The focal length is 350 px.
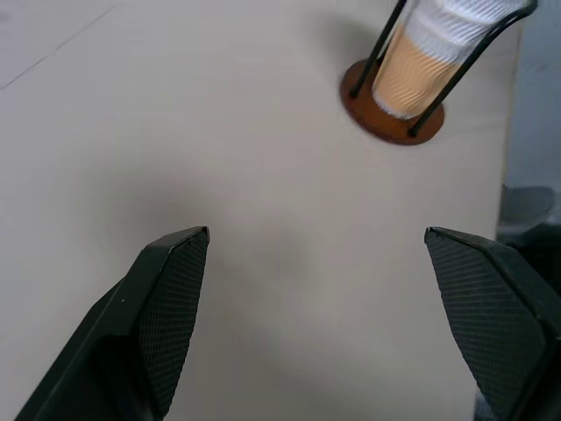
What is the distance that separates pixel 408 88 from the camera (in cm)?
29.3

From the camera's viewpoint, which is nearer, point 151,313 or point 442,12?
point 151,313

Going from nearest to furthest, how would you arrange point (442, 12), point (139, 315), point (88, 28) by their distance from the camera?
point (139, 315) → point (442, 12) → point (88, 28)

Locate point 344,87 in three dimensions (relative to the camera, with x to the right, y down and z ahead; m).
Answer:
(0.061, -0.121, 0.331)

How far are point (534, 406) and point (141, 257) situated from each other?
8.1cm

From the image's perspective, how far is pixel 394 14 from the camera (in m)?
0.269

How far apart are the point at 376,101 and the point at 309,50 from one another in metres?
0.091

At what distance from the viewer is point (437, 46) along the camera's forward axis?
10.10 inches

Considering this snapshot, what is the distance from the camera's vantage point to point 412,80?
285 mm

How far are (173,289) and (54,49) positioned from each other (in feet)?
1.092

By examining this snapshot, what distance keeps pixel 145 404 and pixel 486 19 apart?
0.948ft

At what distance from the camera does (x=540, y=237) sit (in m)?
0.472

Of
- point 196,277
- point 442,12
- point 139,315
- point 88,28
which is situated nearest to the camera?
point 139,315

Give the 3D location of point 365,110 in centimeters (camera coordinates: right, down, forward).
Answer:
(8.0, -9.6, 32.2)

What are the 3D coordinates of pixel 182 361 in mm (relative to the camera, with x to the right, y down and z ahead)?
(-23, 35, 79)

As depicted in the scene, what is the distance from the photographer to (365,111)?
32.1 cm

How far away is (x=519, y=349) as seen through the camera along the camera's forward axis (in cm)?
6.4

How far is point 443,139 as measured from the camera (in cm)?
33.1

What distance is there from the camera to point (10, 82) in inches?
11.06

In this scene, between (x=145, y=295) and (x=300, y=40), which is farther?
(x=300, y=40)

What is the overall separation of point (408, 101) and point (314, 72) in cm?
9.8

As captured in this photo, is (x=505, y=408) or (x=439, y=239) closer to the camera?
(x=505, y=408)

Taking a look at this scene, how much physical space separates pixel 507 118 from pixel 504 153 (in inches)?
1.87
